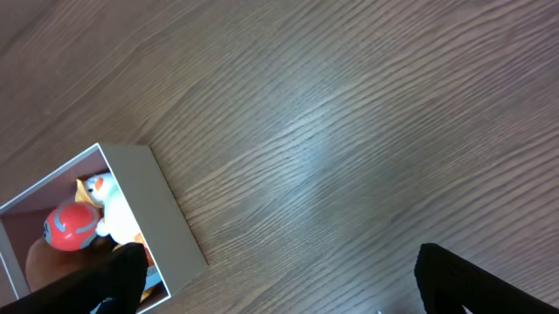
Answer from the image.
forward distance from the gripper tips along the approach axis to the red ball-shaped toy: 7.7 inches.
tool tip to the white duck along axis: 7.8 inches.
the red ball-shaped toy lateral position vs fingertips: 9.7 inches to the left.
end effector lateral offset to the white duck: 7.6 inches to the left.
